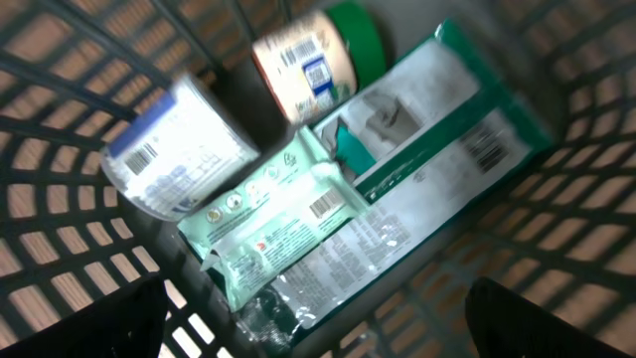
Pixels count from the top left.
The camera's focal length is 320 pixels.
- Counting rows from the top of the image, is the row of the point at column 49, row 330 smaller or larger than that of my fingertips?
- Larger.
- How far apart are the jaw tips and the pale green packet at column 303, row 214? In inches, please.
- 6.2in.
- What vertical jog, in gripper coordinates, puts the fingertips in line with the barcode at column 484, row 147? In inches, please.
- Down: 0.9in.
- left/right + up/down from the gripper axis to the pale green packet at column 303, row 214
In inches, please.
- Left: 0.5in, down: 2.5in.
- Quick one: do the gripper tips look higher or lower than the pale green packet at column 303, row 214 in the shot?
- Lower.
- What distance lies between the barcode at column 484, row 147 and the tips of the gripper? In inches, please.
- 9.0in.
